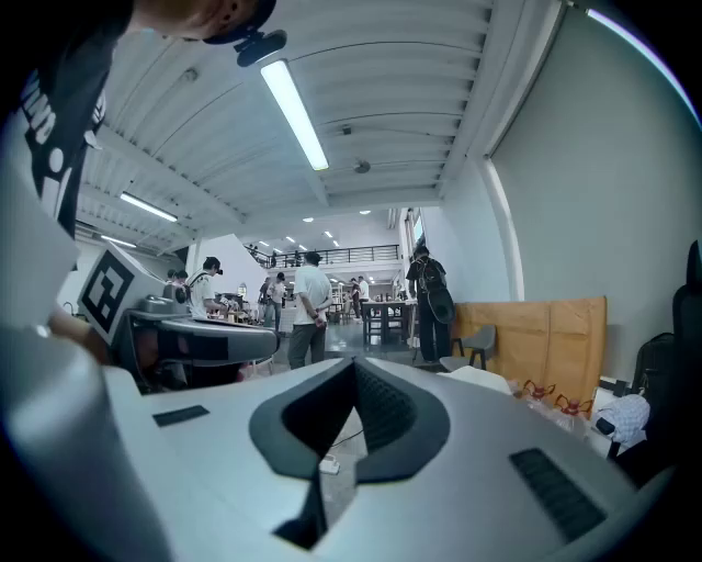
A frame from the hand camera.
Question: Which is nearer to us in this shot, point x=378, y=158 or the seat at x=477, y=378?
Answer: The seat at x=477, y=378

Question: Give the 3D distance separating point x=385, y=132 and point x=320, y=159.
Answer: About 81 cm

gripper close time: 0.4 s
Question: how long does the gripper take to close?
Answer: 0.4 s

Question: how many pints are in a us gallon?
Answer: 8 pints

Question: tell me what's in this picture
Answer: it's a wide fisheye view over a grey gripper into a big white indoor space, with several people standing around, tables further back and a large brown panel-like thing by the wall on the right.

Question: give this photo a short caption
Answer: people standing around a bright workshop-like room, seen from a gripper camera.

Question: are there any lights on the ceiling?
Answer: yes, there are long bright lights on the ceiling.

